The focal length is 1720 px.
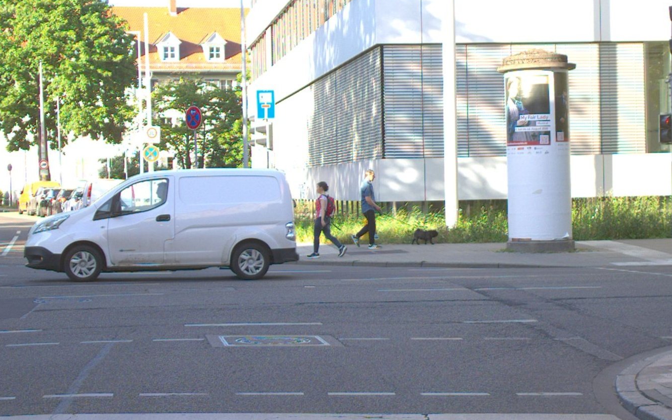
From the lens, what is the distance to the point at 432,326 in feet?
60.2

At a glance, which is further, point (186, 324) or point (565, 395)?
point (186, 324)

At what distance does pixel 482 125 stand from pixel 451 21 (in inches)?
116

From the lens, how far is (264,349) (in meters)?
15.9

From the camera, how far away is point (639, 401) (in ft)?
40.9

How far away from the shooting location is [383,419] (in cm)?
1153

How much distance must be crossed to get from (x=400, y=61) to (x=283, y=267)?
1951 cm

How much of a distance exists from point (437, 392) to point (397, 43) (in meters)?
34.7

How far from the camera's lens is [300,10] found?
244 ft

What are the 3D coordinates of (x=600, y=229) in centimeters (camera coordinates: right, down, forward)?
(617, 44, 4024)

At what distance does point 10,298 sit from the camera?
78.5ft

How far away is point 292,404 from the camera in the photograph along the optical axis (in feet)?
40.2

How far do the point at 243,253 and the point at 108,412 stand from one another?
16484 millimetres

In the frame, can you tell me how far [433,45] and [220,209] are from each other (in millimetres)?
19977

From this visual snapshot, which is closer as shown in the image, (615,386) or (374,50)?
(615,386)

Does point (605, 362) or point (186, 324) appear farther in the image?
point (186, 324)

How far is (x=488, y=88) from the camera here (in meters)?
47.3

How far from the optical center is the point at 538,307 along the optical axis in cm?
2077

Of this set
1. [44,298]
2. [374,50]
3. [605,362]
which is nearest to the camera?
[605,362]

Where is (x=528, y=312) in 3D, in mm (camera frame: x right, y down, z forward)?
(2222, 1176, 19935)

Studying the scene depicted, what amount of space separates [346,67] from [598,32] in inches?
468

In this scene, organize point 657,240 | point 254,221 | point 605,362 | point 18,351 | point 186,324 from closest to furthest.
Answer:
point 605,362 → point 18,351 → point 186,324 → point 254,221 → point 657,240

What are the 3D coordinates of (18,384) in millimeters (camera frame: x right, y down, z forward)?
(-2517, 1371, 13637)
